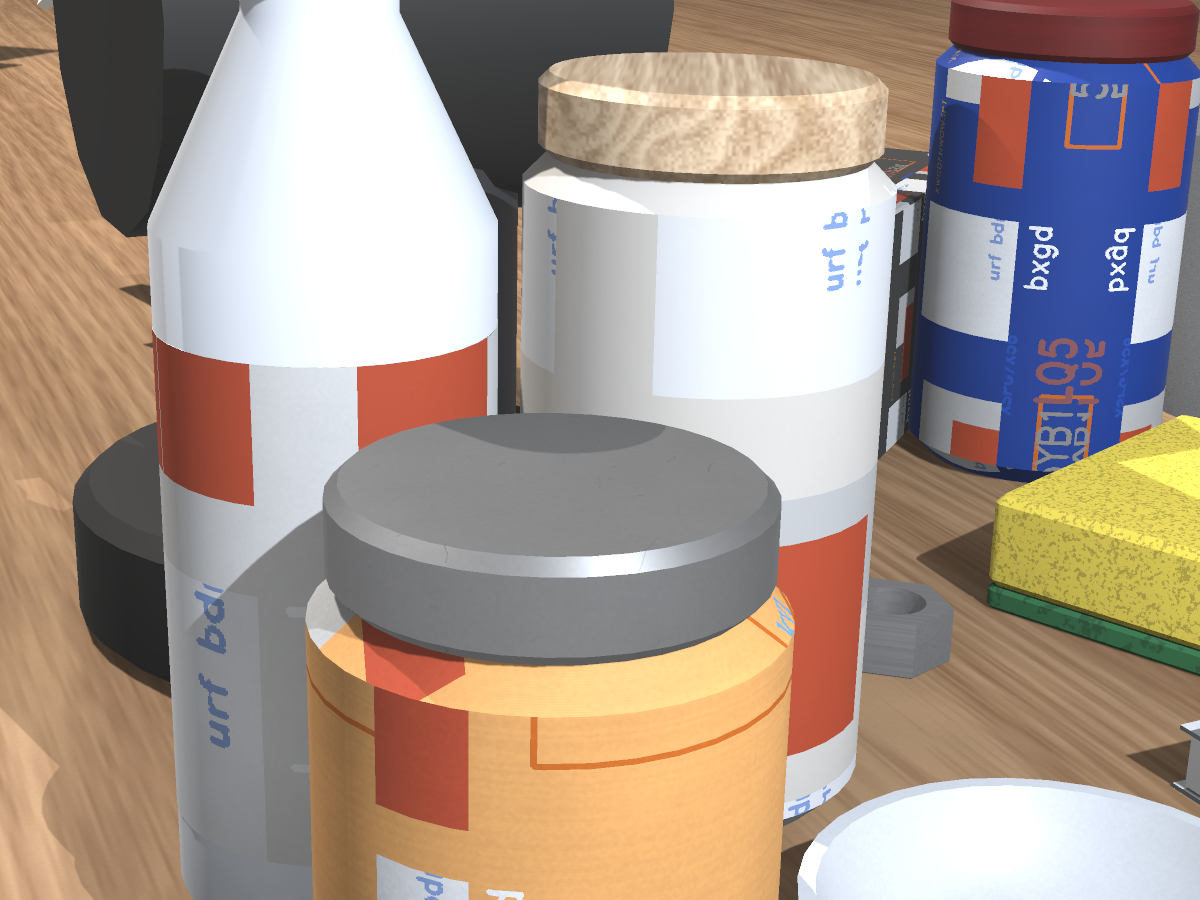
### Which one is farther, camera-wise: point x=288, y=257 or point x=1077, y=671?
point x=1077, y=671

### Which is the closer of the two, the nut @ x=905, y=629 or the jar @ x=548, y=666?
the jar

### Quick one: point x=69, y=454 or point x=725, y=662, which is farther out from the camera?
point x=69, y=454

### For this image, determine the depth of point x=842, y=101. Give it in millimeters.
about 333 mm

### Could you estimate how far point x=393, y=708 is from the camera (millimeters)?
about 251 mm

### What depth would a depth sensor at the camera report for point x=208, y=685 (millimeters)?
about 329 mm

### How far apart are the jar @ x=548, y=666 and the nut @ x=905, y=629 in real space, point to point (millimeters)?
about 210 mm

